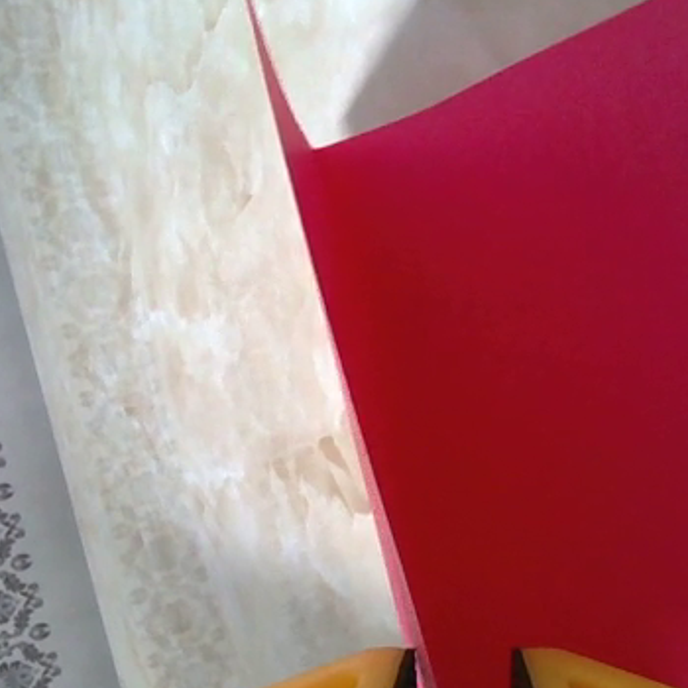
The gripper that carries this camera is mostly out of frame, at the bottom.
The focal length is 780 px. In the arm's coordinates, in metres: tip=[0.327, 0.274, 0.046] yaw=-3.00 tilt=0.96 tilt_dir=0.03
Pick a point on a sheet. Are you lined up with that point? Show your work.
Sheet: at (618, 403)
Spot straight below the gripper: (633, 598)
Gap right in the image ≈ -0.006 m
Gap up in the image ≈ 0.028 m
Image right, in the arm's axes = (cos(yaw), sin(yaw)) = (cos(-3.00), sin(-3.00)) = (-0.990, -0.141)
Image up, in the arm's axes = (-sin(yaw), cos(yaw)) = (0.141, -0.990)
Move = gap right * image right + gap up * image up = -0.006 * (-0.990, -0.141) + 0.028 * (0.141, -0.990) = (0.010, -0.027) m
New position = tip + move = (0.327, 0.274) + (0.010, -0.027) = (0.337, 0.247) m
Length of the move = sqrt(0.010^2 + (-0.027)^2) = 0.029 m
Lined up (within 0.02 m)? 0.029 >= 0.02, so no
